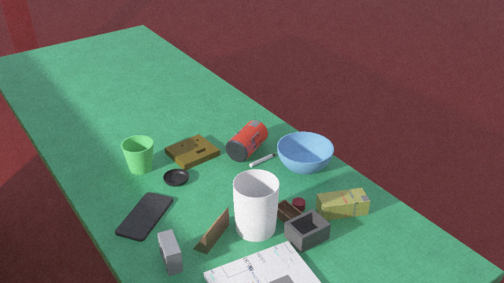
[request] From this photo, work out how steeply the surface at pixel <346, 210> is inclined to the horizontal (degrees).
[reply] 90
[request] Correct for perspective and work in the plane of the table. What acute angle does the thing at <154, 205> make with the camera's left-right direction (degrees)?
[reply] 71
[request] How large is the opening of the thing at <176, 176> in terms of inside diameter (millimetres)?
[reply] 61
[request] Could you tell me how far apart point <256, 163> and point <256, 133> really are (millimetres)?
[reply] 82
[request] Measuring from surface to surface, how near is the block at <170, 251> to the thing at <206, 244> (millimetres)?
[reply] 35
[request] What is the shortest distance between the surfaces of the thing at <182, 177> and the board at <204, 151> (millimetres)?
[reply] 13
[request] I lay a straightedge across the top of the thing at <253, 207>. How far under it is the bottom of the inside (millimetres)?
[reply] 116
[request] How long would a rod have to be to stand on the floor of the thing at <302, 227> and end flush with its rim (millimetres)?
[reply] 34
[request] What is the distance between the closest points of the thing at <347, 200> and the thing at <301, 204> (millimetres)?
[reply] 24
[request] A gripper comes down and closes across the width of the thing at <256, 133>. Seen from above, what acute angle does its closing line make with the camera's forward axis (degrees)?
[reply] 61
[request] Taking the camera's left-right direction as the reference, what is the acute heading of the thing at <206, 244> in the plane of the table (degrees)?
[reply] 64
